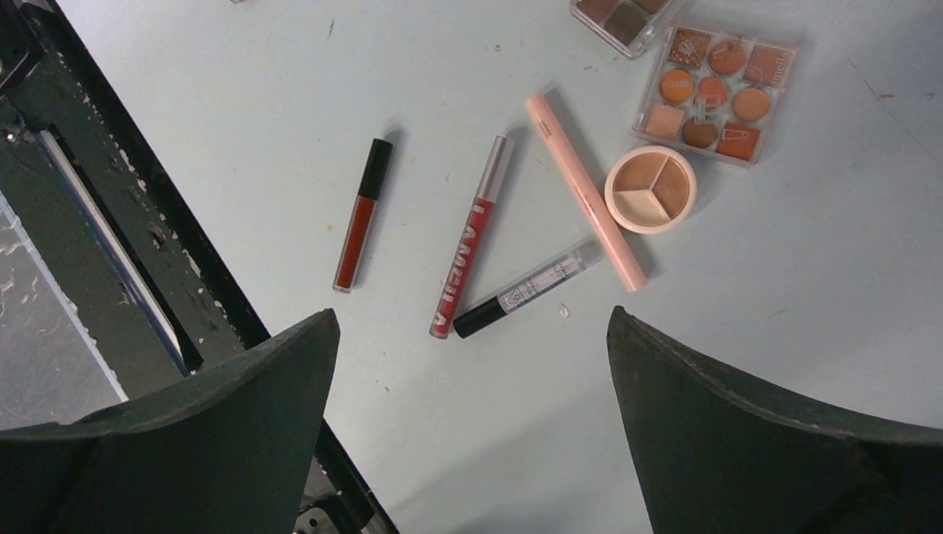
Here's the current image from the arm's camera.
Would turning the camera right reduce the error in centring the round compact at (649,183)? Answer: yes
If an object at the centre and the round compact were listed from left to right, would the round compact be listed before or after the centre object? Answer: after
